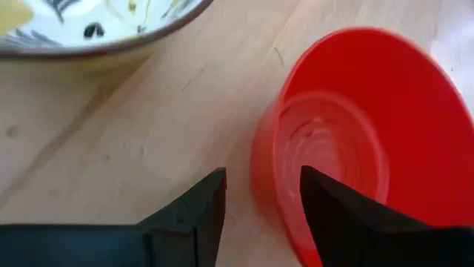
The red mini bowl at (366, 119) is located 8.5 centimeters from the end effector's fingertips.
